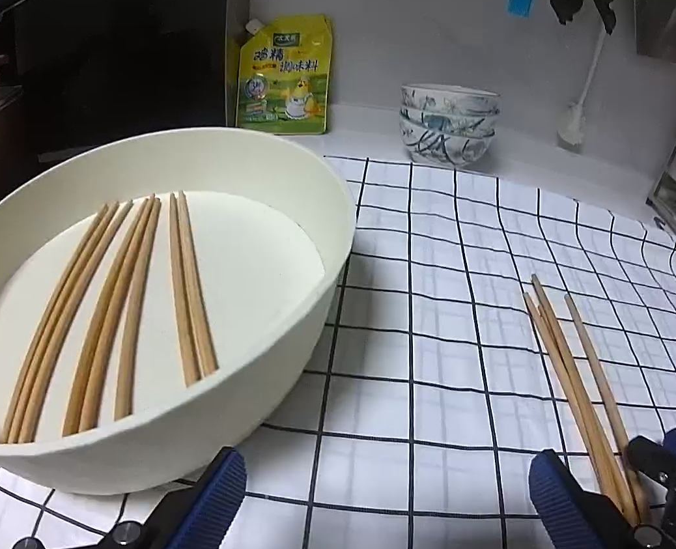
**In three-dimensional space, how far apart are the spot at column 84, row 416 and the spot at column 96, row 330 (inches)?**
2.3 inches.

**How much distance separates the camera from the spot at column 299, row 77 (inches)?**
19.8 inches.

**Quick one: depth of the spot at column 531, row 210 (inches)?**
15.5 inches.

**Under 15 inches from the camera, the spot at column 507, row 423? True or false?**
True.

